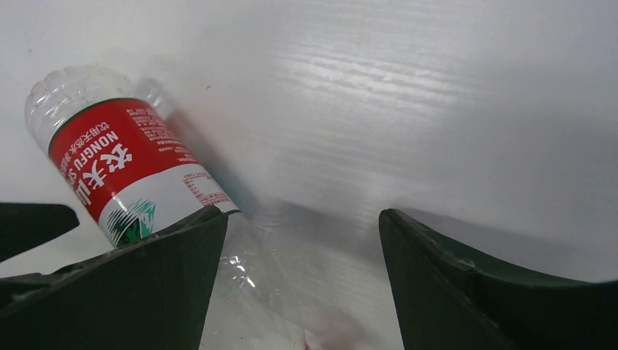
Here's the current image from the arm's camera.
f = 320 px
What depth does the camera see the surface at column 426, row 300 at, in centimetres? It's 9.3 centimetres away.
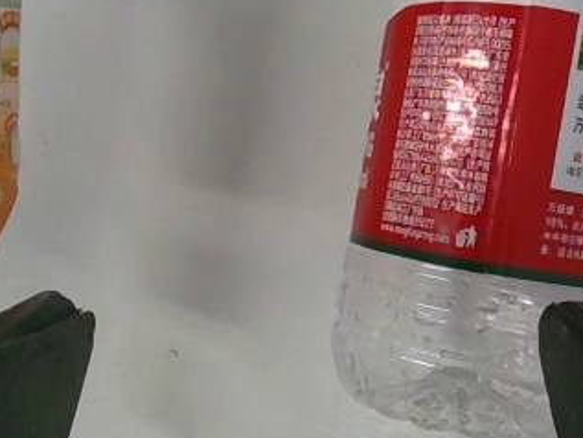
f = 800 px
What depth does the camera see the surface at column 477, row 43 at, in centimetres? It's 15.8 centimetres away.
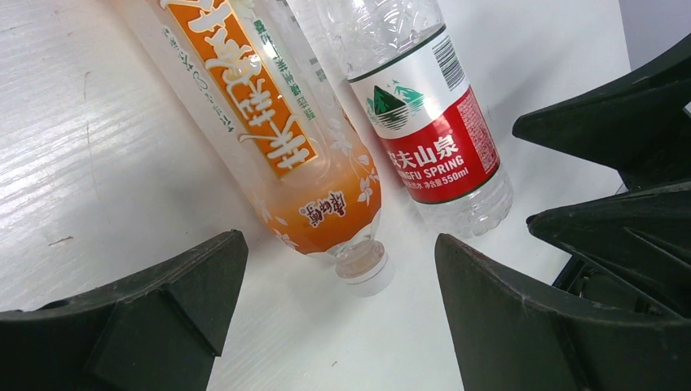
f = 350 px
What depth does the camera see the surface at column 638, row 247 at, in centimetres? It's 16.0 centimetres away.
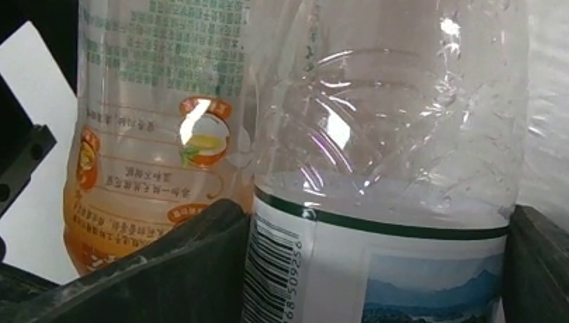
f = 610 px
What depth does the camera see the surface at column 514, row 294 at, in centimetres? It's 12.3 centimetres away.
